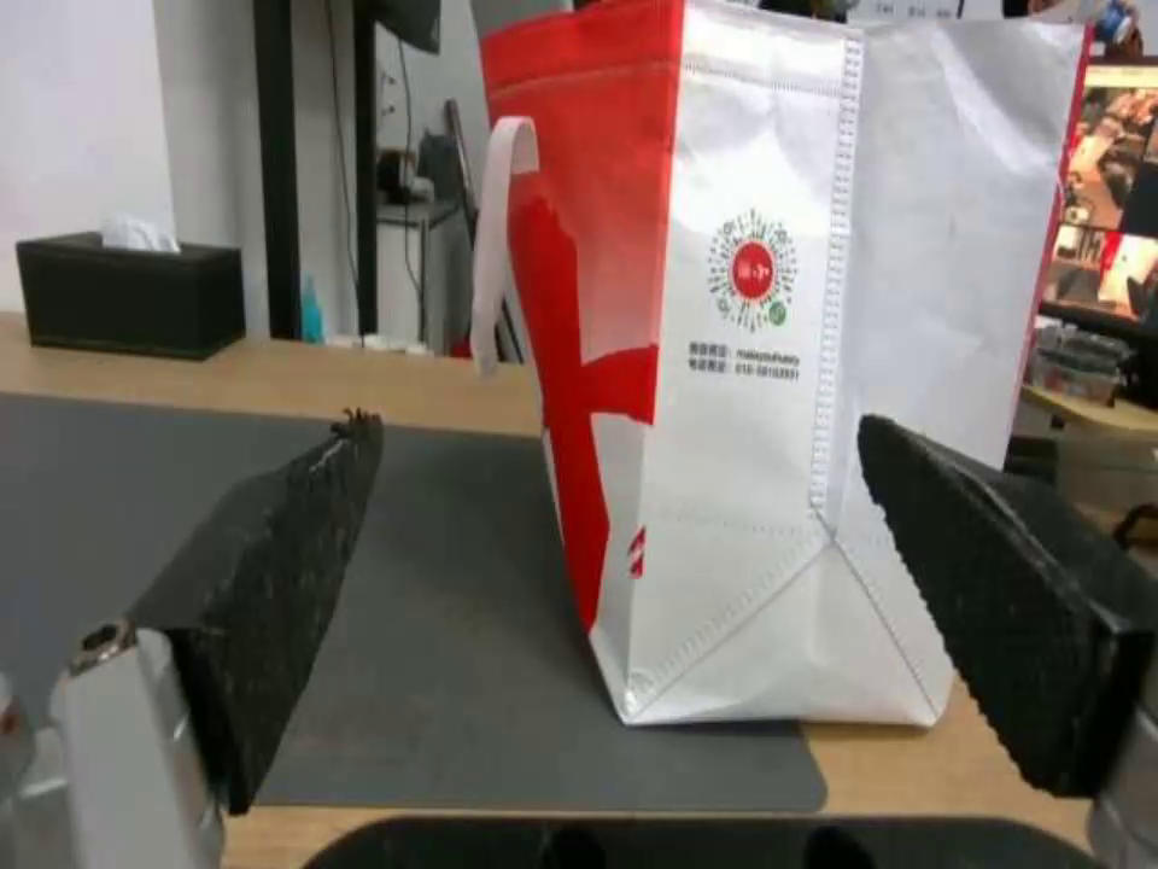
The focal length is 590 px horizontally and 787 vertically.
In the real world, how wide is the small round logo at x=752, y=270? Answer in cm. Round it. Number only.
4
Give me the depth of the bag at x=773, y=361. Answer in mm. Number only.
303
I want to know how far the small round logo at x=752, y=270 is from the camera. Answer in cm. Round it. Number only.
30
